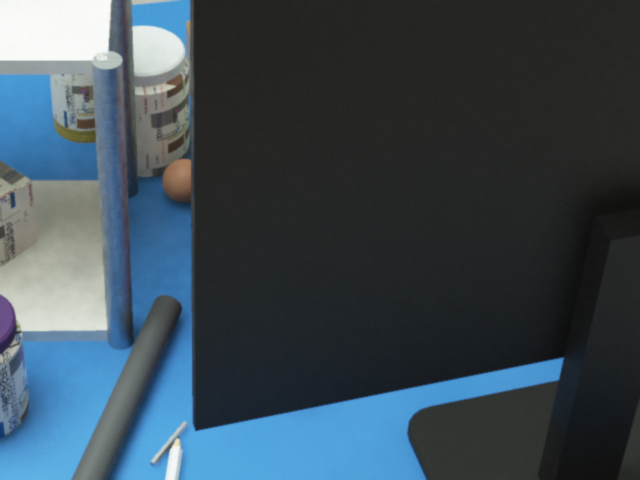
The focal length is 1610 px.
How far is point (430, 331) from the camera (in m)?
1.095
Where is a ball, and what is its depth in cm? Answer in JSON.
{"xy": [178, 180], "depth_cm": 144.9}
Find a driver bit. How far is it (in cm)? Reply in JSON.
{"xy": [168, 444], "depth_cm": 125.8}
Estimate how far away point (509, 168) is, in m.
1.012
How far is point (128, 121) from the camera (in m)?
1.418
